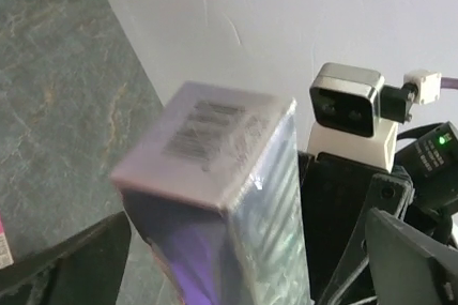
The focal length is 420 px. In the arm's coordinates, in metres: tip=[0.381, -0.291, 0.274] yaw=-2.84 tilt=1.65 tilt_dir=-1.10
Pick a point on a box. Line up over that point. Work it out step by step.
Box: at (208, 184)
Spot straight below the gripper: (246, 219)
Gap right in the picture ≈ -0.041 m
Gap up in the picture ≈ -0.027 m, ignoring height (the point only appears above the landing spot because of the viewpoint)
Picture right, in the arm's axes = (cos(yaw), sin(yaw)) = (cos(-2.84), sin(-2.84)) = (-0.955, -0.297)
Picture up, in the arm's axes = (-sin(yaw), cos(yaw)) = (0.297, -0.955)
Move = gap right * picture right + gap up * picture up = -0.041 * (-0.955, -0.297) + (-0.027) * (0.297, -0.955) = (0.031, 0.038) m
Goal = tip + move = (0.381, -0.291) + (0.031, 0.038) = (0.412, -0.253) m
Distance to move = sqrt(0.031^2 + 0.038^2) = 0.049 m
Lined up before moving (within 0.02 m)? 0.049 >= 0.02, so no
